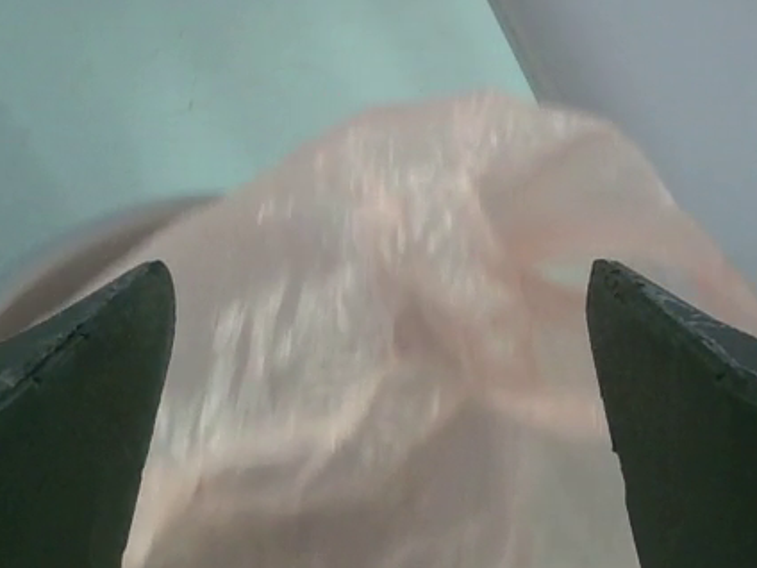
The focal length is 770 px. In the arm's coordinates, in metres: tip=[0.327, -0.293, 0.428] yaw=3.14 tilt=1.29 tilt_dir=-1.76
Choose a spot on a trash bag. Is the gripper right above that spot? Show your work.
Trash bag: pixel (407, 217)
Going straight down, the gripper lands at: (216, 337)
Error right in the picture ≈ 0.051 m
Error up in the picture ≈ 0.037 m
Picture right, in the arm's axes = (cos(yaw), sin(yaw)) = (cos(3.14), sin(3.14)) = (-1.000, 0.002)
Picture up, in the arm's axes = (-sin(yaw), cos(yaw)) = (-0.002, -1.000)
Move = error right * picture right + error up * picture up = 0.051 * (-1.000, 0.002) + 0.037 * (-0.002, -1.000) = (-0.051, -0.037) m
New position = tip + move = (0.327, -0.293) + (-0.051, -0.037) = (0.276, -0.330) m
Length of the move = sqrt((-0.051)^2 + (-0.037)^2) = 0.063 m
Lined up (within 0.02 m)? 0.063 >= 0.02, so no
